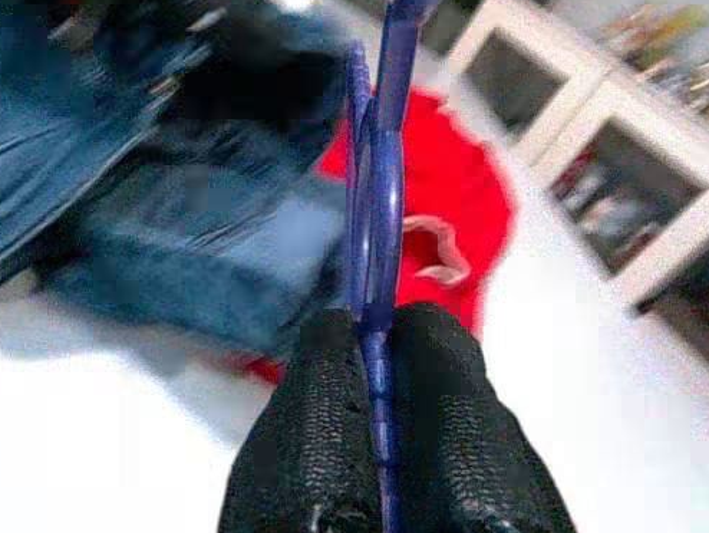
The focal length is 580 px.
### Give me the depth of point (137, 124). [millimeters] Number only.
208

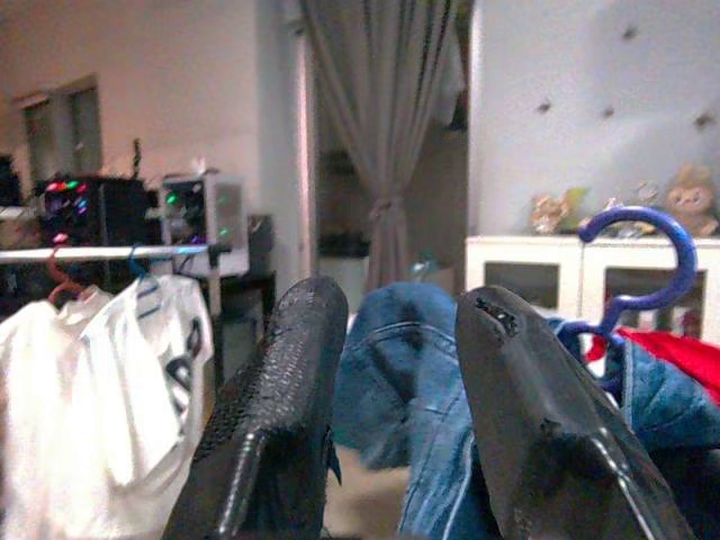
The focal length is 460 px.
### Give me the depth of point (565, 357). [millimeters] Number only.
69

